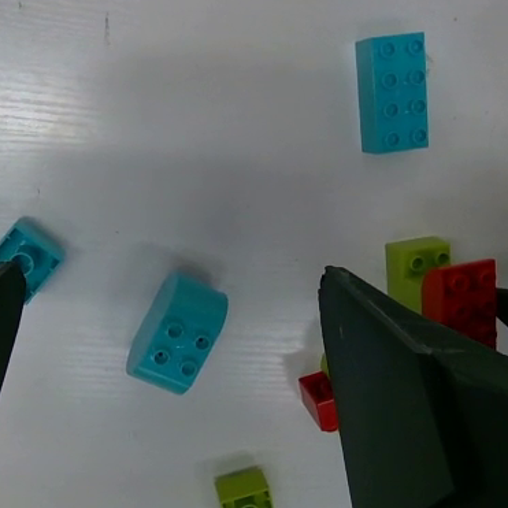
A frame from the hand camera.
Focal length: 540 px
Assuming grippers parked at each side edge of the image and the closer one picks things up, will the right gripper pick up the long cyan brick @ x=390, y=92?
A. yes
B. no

A

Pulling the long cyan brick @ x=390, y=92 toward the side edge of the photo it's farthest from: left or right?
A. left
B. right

A

